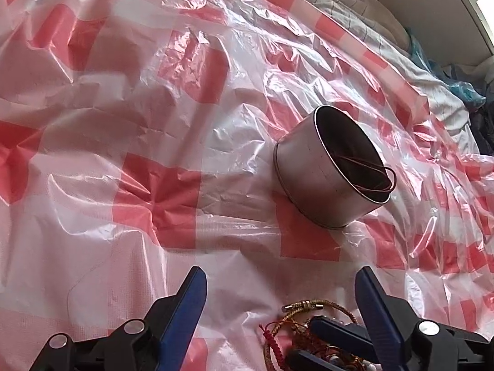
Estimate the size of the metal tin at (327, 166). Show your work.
Real size ~ 8.8 cm
Endpoints: (296, 125), (363, 214)
Size in pixels = sqrt((363 - 296)**2 + (214 - 125)**2) = 111 px
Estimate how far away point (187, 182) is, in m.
0.173
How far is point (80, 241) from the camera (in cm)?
10.7
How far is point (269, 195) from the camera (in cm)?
20.4
